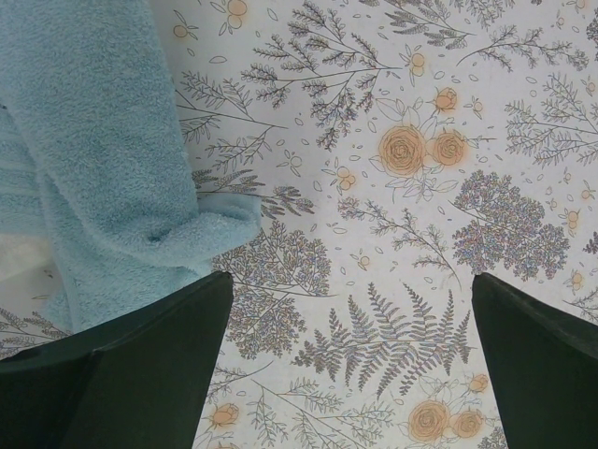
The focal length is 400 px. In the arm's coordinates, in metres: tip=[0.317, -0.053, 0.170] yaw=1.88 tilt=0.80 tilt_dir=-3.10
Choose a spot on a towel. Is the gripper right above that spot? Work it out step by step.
Towel: pixel (69, 56)
Spot straight below the gripper: (298, 232)
Error right in the picture ≈ -0.119 m
Error up in the picture ≈ 0.098 m
Picture right, in the arm's axes = (cos(yaw), sin(yaw)) = (cos(1.88), sin(1.88)) = (-0.304, 0.953)
Picture up, in the arm's axes = (-sin(yaw), cos(yaw)) = (-0.953, -0.304)
Move = error right × picture right + error up × picture up = -0.119 × (-0.304, 0.953) + 0.098 × (-0.953, -0.304) = (-0.057, -0.143) m
Target = tip + move = (0.317, -0.053) + (-0.057, -0.143) = (0.260, -0.196) m
Length of the move = √((-0.057)² + (-0.143)²) = 0.154 m
Lined up (within 0.02 m)? 0.154 ≥ 0.02, so no
